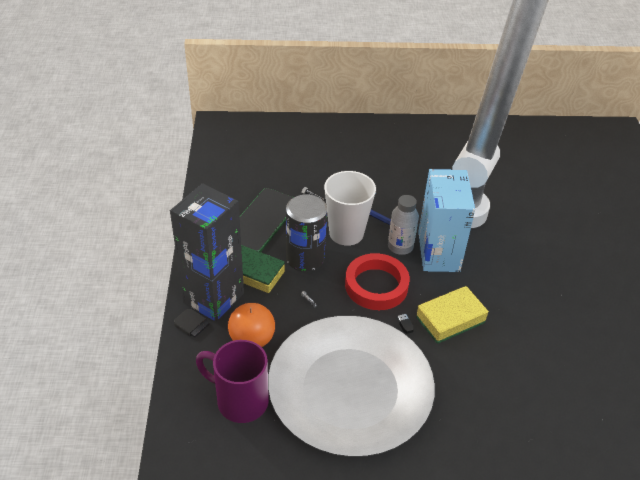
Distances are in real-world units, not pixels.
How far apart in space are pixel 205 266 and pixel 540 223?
2.083 feet

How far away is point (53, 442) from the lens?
6.485 ft

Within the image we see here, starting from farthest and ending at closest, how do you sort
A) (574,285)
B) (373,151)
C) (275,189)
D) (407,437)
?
(373,151)
(275,189)
(574,285)
(407,437)

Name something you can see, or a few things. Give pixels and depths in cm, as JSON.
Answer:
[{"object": "box", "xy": [208, 250], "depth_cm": 107.2}]

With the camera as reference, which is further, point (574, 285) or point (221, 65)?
point (221, 65)

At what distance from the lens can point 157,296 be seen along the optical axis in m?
2.342

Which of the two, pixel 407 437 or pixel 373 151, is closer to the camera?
pixel 407 437

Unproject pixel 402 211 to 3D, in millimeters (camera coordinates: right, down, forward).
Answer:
(137, -47, 1247)

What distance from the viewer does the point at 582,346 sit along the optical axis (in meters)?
1.176

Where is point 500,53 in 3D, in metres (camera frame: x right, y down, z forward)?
(0.270, -0.279, 1.126)

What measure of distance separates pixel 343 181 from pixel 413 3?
2.702 metres

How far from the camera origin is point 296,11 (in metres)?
3.646

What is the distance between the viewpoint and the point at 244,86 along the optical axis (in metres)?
1.544

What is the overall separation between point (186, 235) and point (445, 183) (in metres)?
0.427

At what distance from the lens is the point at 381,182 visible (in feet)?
4.723

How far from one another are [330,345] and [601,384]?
0.410 meters

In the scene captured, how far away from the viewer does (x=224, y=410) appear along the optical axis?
1053 mm

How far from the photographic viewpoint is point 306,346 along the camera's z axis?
114.3 cm
